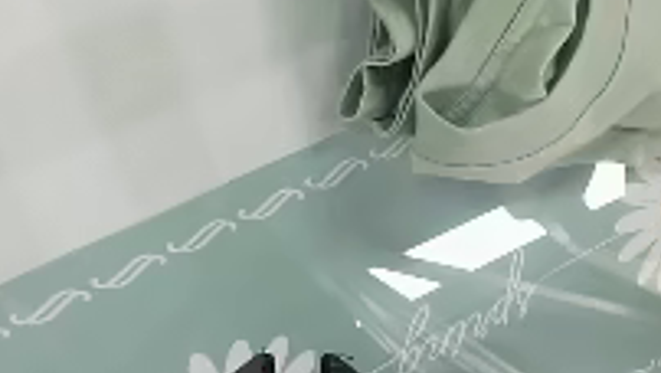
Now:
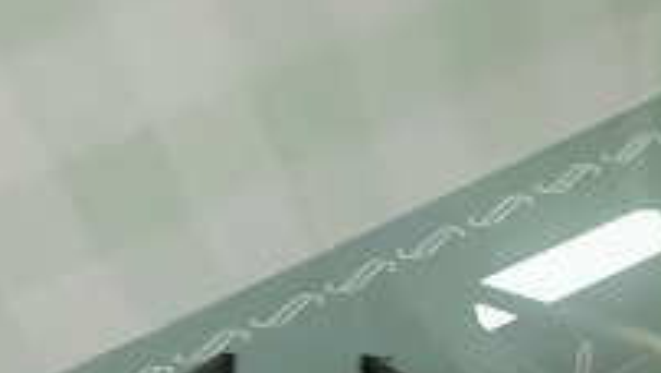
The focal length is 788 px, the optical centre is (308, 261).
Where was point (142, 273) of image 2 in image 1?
[140, 159]
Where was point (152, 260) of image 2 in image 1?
[150, 146]
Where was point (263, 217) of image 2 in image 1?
[252, 110]
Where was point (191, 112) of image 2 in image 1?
[193, 1]
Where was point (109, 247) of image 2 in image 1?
[111, 130]
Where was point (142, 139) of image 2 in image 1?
[147, 23]
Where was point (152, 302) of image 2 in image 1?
[147, 189]
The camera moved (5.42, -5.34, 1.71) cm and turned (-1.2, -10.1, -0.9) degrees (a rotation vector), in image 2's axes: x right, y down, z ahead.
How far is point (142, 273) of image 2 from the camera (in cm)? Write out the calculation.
Match in image 1: (140, 159)
Lens distortion: small
With the camera's turn undone = (140, 159) rotated by (1.2, 10.1, 0.9) degrees = (283, 143)
Parallax in x = 283 - 142 = 141 px
Pixels from centre = 283 - 308 = -25 px
Depth = (focal length * move right - pixels from centre * move ahead) / parallax = (788 * 5.42 - (-25) * 1.71) / 141 = (4270.96 - (-42.75)) / 141 = 4313.71 / 141 = 30.6 cm
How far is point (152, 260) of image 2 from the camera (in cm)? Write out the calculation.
Match in image 1: (150, 146)
Lens distortion: small
With the camera's turn undone = (150, 146) rotated by (1.2, 10.1, 0.9) degrees = (293, 130)
Parallax in x = 293 - 152 = 141 px
Pixels from centre = 293 - 308 = -15 px
Depth = (focal length * move right - pixels from centre * move ahead) / parallax = (788 * 5.42 - (-15) * 1.71) / 141 = (4270.96 - (-25.65)) / 141 = 4296.61 / 141 = 30.5 cm
